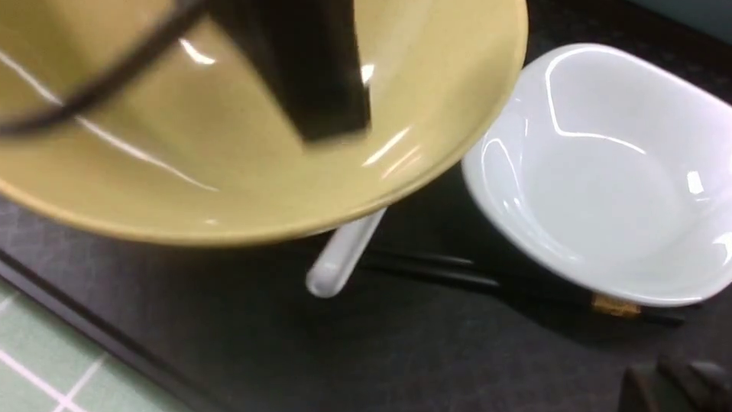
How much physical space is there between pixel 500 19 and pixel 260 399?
166 millimetres

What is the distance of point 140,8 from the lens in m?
0.306

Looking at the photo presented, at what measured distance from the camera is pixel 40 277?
296mm

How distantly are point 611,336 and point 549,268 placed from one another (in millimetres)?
44

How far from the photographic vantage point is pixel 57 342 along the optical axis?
11.05 inches

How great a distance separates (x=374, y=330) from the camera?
281 mm

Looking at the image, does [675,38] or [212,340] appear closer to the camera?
[212,340]

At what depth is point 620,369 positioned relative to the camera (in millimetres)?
271

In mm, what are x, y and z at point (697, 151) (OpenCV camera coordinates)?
(153, -25, 314)

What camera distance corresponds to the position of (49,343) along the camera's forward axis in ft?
0.919

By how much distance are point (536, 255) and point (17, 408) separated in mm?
204

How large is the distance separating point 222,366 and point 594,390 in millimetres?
146

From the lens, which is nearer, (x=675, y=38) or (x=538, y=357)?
(x=538, y=357)

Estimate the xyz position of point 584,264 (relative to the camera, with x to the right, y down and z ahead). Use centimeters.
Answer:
(8.9, 2.4, 27.8)

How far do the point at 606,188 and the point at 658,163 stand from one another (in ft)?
0.096

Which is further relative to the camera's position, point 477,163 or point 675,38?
point 675,38

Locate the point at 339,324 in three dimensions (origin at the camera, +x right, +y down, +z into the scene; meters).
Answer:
(-0.011, 0.048, 0.283)

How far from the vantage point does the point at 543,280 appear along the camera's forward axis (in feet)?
0.959

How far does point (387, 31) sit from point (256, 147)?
75 mm

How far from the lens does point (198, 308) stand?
0.287 metres

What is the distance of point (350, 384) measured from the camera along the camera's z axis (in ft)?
0.879
